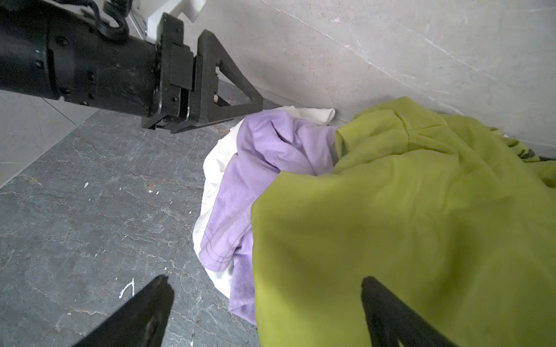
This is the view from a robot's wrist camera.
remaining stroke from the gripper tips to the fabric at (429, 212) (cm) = 9.0
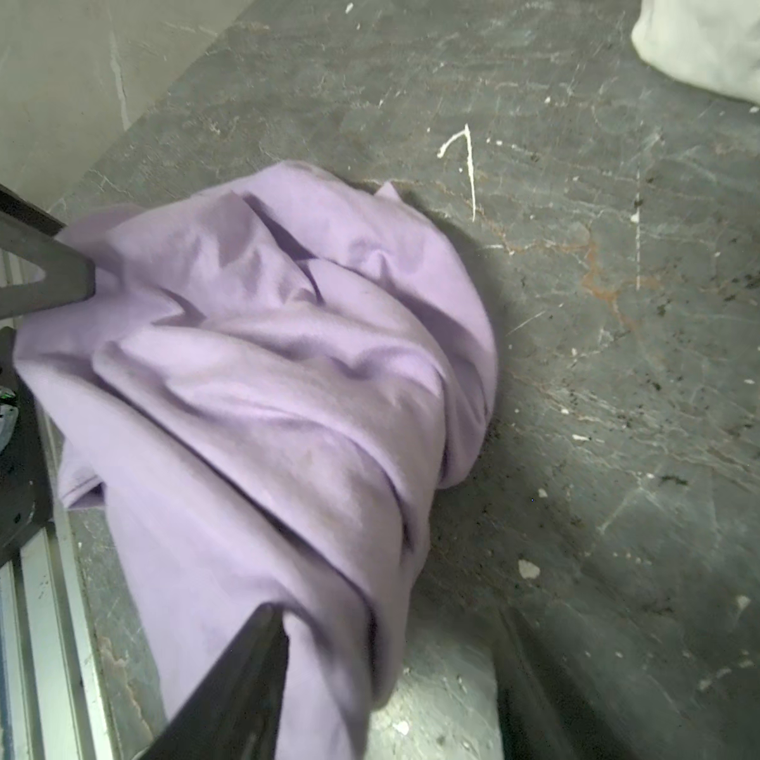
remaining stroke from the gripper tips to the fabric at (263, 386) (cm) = 6.0
